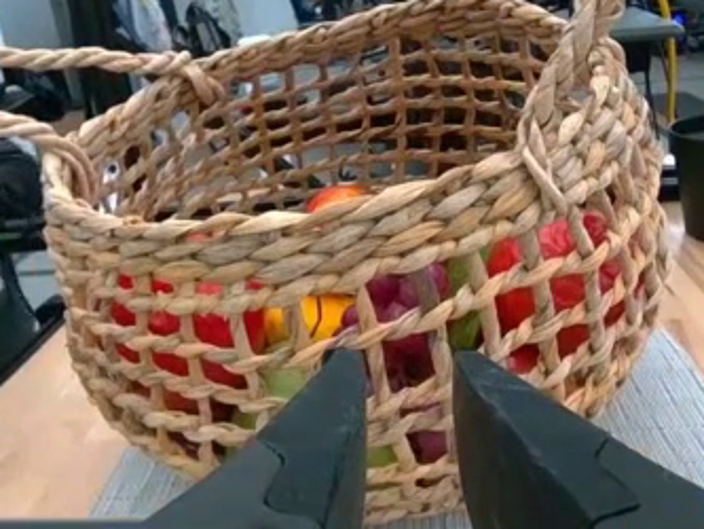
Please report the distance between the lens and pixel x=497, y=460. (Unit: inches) Depth: 3.4 inches.
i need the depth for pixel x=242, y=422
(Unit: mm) It's about 276 millimetres away.
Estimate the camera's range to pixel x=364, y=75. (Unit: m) 0.453 metres from the camera.
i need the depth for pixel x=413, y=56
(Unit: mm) I'd say 445 millimetres.
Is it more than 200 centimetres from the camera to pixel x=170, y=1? yes
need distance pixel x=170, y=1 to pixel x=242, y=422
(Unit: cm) Straight line: 492.6 centimetres.
